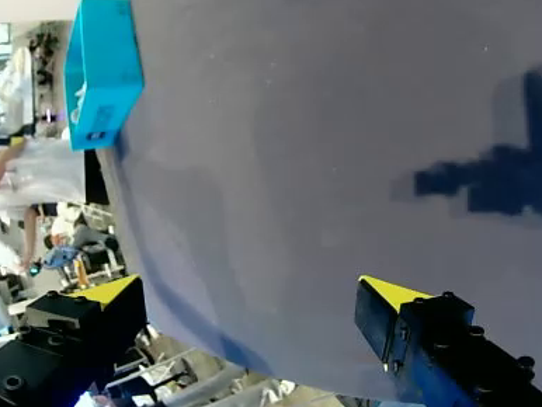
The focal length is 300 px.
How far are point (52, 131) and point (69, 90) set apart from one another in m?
6.639

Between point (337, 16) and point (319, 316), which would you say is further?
point (319, 316)

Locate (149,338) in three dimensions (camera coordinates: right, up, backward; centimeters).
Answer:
(-189.9, -223.7, -412.6)

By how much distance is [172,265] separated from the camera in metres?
0.670

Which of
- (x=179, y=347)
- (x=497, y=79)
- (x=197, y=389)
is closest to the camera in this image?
(x=497, y=79)

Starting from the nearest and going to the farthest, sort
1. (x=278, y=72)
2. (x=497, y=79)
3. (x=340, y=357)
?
(x=497, y=79) → (x=278, y=72) → (x=340, y=357)

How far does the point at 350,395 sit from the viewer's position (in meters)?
0.353

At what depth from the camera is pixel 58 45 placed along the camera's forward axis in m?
5.275

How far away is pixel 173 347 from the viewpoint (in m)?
3.424

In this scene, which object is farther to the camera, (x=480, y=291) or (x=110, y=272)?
(x=110, y=272)

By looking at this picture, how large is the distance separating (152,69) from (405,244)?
1.863 feet

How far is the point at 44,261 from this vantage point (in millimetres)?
2747

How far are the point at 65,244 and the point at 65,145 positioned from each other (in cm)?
254.5

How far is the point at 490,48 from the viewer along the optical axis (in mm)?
162

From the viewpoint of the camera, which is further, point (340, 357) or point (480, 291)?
point (340, 357)

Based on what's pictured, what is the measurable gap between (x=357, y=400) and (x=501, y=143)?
1063 millimetres

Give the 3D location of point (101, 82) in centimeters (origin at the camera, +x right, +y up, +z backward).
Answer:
(-35.8, 25.1, -51.2)

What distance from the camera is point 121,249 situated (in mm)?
1011

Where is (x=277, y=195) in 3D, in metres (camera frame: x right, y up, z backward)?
(0.008, 0.010, -0.370)

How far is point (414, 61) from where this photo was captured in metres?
0.212

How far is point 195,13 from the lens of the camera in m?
0.401

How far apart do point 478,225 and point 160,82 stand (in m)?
0.571

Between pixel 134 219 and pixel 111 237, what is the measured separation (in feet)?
12.207
